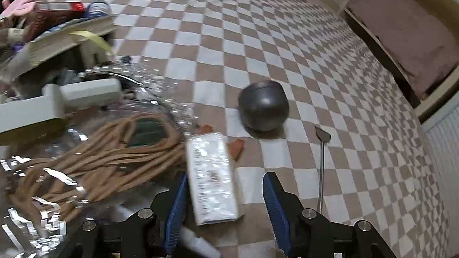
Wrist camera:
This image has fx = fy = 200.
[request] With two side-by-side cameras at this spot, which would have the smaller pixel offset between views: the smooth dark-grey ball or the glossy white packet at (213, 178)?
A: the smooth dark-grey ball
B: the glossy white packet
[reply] A
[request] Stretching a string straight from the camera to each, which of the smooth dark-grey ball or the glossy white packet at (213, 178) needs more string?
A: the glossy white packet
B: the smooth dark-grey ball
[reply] B
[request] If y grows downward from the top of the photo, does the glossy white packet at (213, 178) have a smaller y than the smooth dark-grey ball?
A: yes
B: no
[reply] B
